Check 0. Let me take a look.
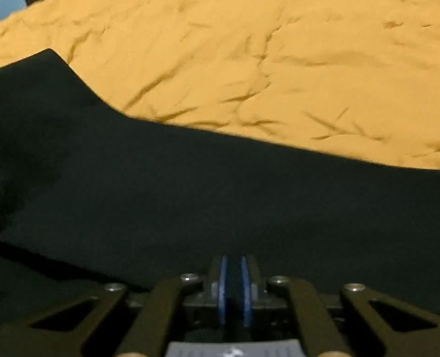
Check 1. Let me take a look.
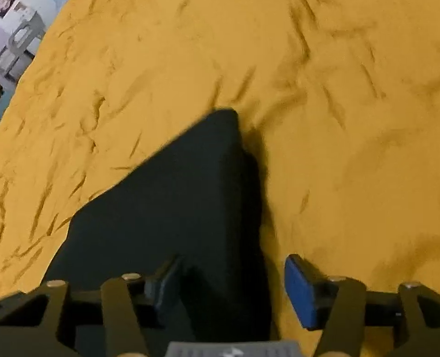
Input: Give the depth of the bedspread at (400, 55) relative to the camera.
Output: around 7.1 in
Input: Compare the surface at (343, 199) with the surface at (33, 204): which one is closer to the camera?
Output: the surface at (343, 199)
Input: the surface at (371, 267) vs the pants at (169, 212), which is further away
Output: the pants at (169, 212)
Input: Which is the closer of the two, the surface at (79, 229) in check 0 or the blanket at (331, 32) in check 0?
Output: the surface at (79, 229) in check 0
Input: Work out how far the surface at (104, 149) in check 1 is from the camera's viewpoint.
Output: around 15.9 in
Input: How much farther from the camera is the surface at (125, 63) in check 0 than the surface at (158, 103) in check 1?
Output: 4.5 in
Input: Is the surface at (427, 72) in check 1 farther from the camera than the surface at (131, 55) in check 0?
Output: no
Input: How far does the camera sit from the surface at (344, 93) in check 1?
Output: around 7.8 in
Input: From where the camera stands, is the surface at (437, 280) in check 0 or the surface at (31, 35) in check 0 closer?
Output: the surface at (437, 280) in check 0
